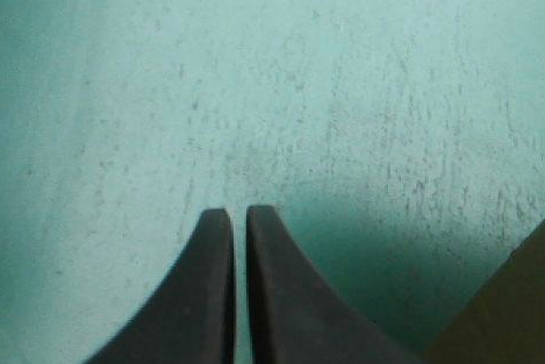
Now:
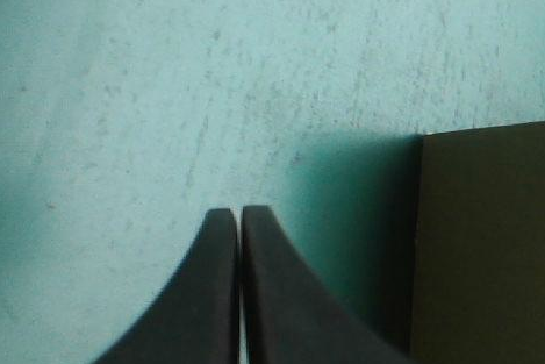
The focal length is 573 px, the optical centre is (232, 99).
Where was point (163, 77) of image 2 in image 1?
[149, 148]
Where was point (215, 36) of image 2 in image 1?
[194, 107]
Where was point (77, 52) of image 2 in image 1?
[73, 136]
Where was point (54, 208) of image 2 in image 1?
[61, 273]
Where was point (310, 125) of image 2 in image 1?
[287, 176]
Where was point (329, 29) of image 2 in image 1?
[297, 88]
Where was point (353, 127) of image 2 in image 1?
[328, 173]
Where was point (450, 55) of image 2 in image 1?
[414, 98]
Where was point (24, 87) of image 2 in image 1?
[30, 171]
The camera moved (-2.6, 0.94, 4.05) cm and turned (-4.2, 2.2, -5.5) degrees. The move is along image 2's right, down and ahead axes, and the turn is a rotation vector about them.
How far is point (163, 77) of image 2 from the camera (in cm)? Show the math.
Match in image 1: (149, 148)
Lens distortion: small
Corrected for the turn = (149, 148) rotated by (4.2, -2.2, 5.5) degrees = (124, 97)
Disparity in x = 124 - 163 = -39 px
Pixels from centre = 124 - 232 = -108 px
Depth = (focal length * move right - pixels from centre * move ahead) / disparity = (573 * (-2.6) - (-108) * 4.05) / (-39) = (-1489.8 - (-437.4)) / (-39) = -1052.4 / (-39) = 27.0 cm
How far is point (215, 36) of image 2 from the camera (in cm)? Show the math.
Match in image 1: (194, 107)
Lens distortion: small
Corrected for the turn = (194, 107) rotated by (4.2, -2.2, 5.5) degrees = (173, 60)
Disparity in x = 173 - 215 = -42 px
Pixels from centre = 173 - 232 = -59 px
Depth = (focal length * move right - pixels from centre * move ahead) / disparity = (573 * (-2.6) - (-59) * 4.05) / (-42) = (-1489.8 - (-238.95)) / (-42) = -1250.85 / (-42) = 29.8 cm
